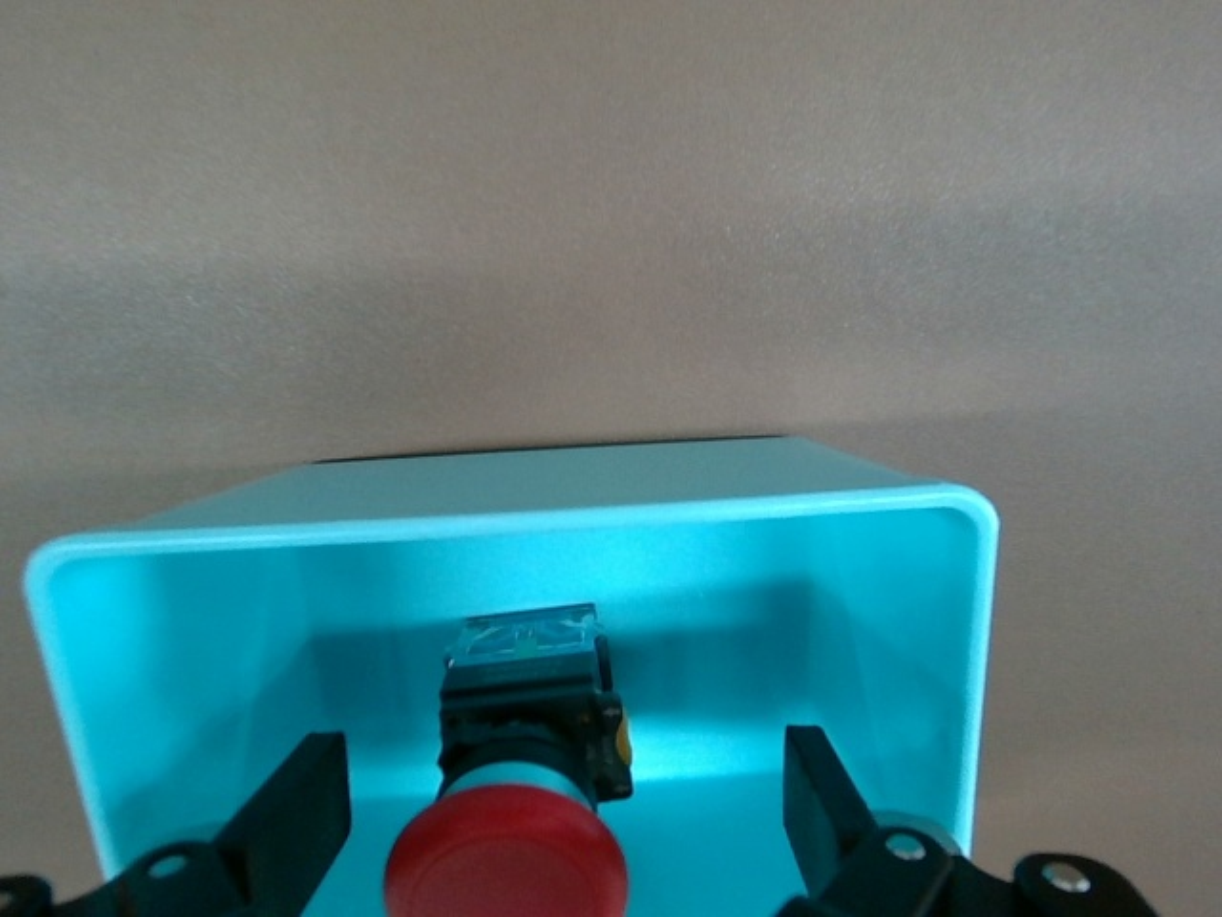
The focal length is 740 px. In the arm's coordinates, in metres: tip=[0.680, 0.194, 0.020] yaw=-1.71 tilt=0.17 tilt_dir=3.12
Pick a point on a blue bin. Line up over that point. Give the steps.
Blue bin: pixel (917, 574)
Going straight down, the gripper lands at: (574, 676)
Error right in the picture: about 0.064 m
Error up in the picture: about 0.050 m
Picture right, in the arm's axes = (cos(yaw), sin(yaw)) = (cos(-1.71), sin(-1.71)) = (-0.139, -0.990)
Picture up, in the arm's axes = (-sin(yaw), cos(yaw)) = (0.990, -0.139)
Move = error right * picture right + error up * picture up = 0.064 * (-0.139, -0.990) + 0.050 * (0.990, -0.139) = (0.041, -0.070) m
Goal = tip + move = (0.680, 0.194) + (0.041, -0.070) = (0.721, 0.124) m
Length of the move = sqrt(0.041^2 + (-0.070)^2) = 0.081 m
Lined up before the move (within 0.02 m)? 0.081 >= 0.02, so no
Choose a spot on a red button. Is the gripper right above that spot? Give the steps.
Red button: pixel (508, 870)
Going straight down, the gripper lands at: (574, 676)
Error right in the picture: about -0.006 m
Error up in the picture: about 0.017 m (as if seen from straight overhead; perspective puts the point's pixel below the landing spot)
Picture right, in the arm's axes = (cos(yaw), sin(yaw)) = (cos(-1.71), sin(-1.71)) = (-0.139, -0.990)
Picture up, in the arm's axes = (-sin(yaw), cos(yaw)) = (0.990, -0.139)
Move = error right * picture right + error up * picture up = -0.006 * (-0.139, -0.990) + 0.017 * (0.990, -0.139) = (0.018, 0.004) m
Goal = tip + move = (0.680, 0.194) + (0.018, 0.004) = (0.698, 0.198) m
Length of the move = sqrt(0.018^2 + 0.004^2) = 0.018 m
Lined up (within 0.02 m)? 0.018 < 0.02, so yes
